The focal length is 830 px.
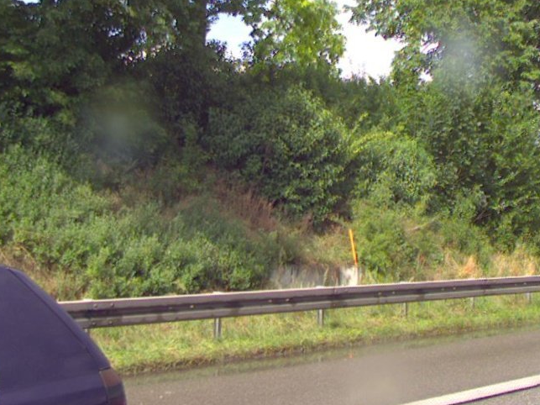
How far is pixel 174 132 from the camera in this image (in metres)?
18.4

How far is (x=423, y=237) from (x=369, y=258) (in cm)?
264

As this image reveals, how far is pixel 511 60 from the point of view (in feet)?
79.6

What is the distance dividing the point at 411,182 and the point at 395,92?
20.9 feet

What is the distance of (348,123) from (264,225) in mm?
6305

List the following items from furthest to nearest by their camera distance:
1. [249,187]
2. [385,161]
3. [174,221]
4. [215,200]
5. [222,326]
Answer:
[385,161] > [249,187] > [215,200] > [174,221] > [222,326]

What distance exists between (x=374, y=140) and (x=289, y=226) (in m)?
4.58

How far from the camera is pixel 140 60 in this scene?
1813cm

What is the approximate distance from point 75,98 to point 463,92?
10.8m

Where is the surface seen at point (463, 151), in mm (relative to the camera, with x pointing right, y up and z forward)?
(4998, 1272, 22247)

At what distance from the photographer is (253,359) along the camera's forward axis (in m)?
10.1

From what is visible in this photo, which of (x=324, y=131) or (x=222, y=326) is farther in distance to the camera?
(x=324, y=131)

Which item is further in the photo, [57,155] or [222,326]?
[57,155]

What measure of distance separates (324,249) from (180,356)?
8.46 metres

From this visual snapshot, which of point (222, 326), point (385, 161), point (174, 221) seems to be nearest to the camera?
point (222, 326)

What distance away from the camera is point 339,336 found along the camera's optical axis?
11.3 m

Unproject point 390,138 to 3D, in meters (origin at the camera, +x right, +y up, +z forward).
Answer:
(3.04, 1.58, 21.69)

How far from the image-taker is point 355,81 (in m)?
25.6

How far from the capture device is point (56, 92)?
50.1ft

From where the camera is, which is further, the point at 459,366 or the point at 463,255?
the point at 463,255

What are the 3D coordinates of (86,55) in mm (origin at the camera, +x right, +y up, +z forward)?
(-3426, 2651, 15455)

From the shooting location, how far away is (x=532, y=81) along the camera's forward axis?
2430 cm

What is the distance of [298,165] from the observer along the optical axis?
18.3 meters
